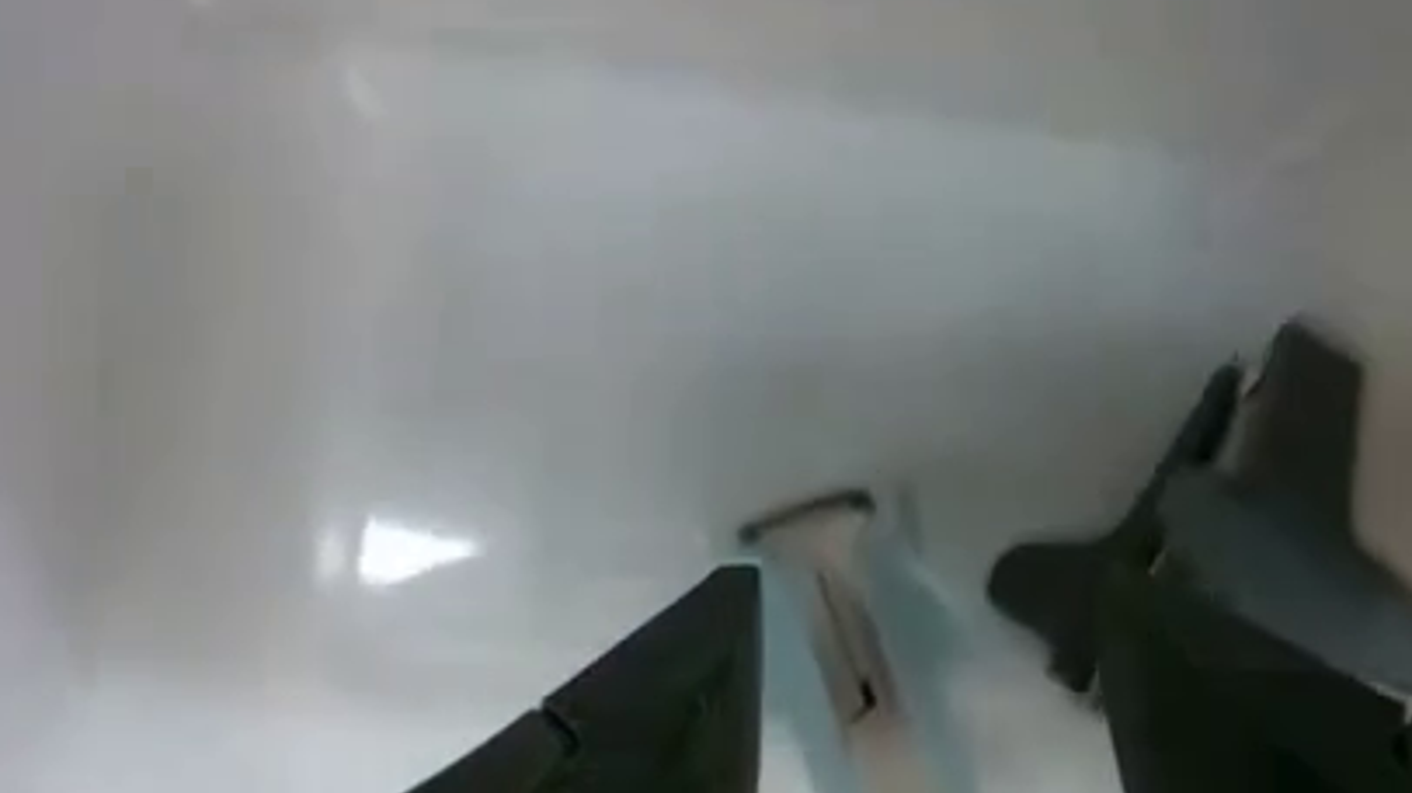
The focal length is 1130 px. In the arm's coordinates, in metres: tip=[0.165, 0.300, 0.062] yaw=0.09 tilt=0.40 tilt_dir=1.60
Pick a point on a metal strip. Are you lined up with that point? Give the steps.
Metal strip: pixel (864, 686)
Going straight down, the gripper lands at: (886, 592)
Offset right in the image ≈ -0.003 m
Offset up in the image ≈ -0.014 m
Image right, in the arm's axes = (cos(yaw), sin(yaw)) = (cos(0.09), sin(0.09)) = (0.996, 0.090)
Image up, in the arm's axes = (-sin(yaw), cos(yaw)) = (-0.090, 0.996)
Move = offset right × image right + offset up × image up = -0.003 × (0.996, 0.090) + (-0.014) × (-0.090, 0.996) = (-0.002, -0.014) m
New position = tip + move = (0.165, 0.300) + (-0.002, -0.014) = (0.163, 0.286) m
Distance to move = √((-0.002)² + (-0.014)²) = 0.014 m
Lined up (within 0.02 m)? 0.014 < 0.02, so yes
